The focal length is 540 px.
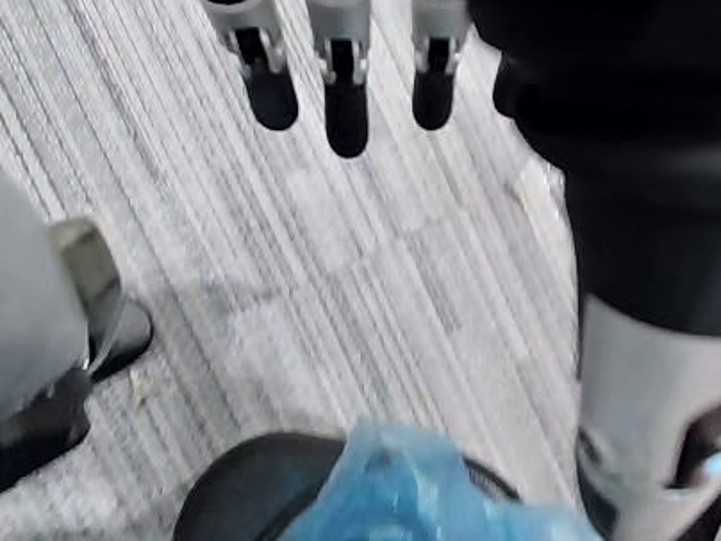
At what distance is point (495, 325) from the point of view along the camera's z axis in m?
0.597

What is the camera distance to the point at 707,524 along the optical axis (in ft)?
2.243

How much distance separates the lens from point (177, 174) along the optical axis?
19.02 inches

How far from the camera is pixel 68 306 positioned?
0.170 meters

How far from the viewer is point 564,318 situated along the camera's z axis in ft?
2.113

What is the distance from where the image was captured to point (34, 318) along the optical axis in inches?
5.89

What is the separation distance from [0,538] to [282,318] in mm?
251

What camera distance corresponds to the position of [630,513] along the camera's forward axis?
2.79 inches

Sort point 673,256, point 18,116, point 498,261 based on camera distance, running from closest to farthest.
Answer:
point 673,256 → point 18,116 → point 498,261

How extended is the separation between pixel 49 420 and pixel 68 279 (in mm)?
42

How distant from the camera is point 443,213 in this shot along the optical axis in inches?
23.12

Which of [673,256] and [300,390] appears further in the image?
[300,390]

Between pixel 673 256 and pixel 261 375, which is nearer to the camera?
pixel 673 256

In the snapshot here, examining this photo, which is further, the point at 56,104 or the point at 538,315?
the point at 538,315

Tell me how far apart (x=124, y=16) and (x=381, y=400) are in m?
0.418

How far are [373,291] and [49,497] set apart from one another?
305 mm

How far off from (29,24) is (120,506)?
1.280 feet

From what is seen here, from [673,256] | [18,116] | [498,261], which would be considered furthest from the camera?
[498,261]

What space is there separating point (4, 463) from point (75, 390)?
0.027 meters

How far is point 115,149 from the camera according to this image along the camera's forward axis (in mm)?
466

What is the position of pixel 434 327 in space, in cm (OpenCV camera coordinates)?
(7.9, 5.9, 56.4)

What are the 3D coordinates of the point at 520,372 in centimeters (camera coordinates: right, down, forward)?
(18.1, 11.4, 60.4)

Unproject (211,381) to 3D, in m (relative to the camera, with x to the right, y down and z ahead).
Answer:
(-0.125, 0.093, 0.476)
